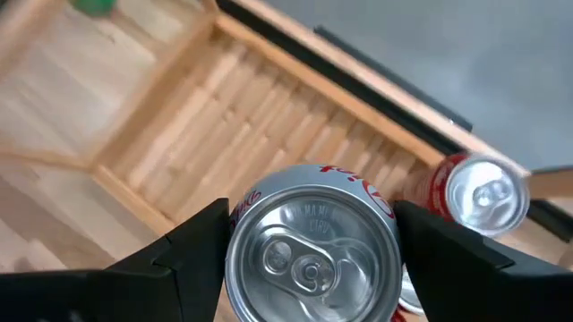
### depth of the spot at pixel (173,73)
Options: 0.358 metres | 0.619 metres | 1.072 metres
0.358 metres

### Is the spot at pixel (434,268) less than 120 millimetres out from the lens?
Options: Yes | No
Yes

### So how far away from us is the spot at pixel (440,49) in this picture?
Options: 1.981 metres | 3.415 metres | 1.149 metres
1.149 metres

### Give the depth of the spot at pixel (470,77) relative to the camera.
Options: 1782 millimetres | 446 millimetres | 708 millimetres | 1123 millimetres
1123 millimetres

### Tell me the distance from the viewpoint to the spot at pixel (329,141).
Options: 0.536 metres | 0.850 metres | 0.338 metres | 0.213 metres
0.338 metres

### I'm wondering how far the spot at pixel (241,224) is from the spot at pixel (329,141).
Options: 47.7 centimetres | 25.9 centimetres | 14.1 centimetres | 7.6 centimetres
25.9 centimetres

